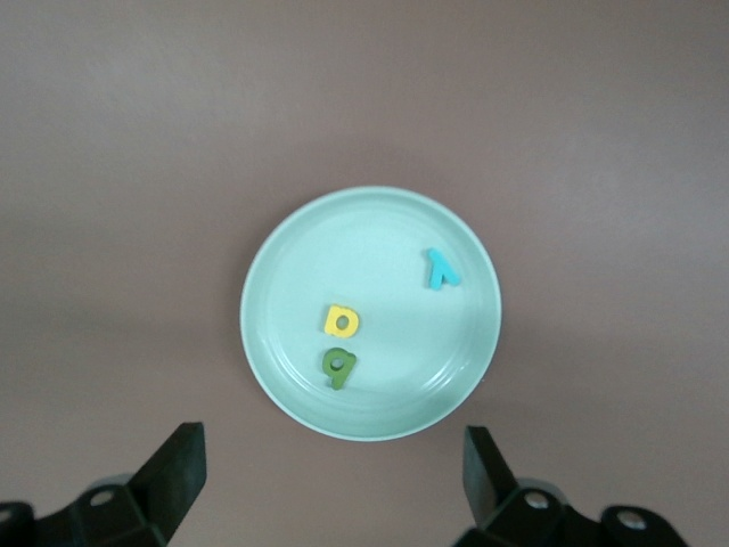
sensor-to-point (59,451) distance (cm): 36
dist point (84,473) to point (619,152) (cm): 52
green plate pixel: (365,244)
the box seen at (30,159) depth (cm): No box in view
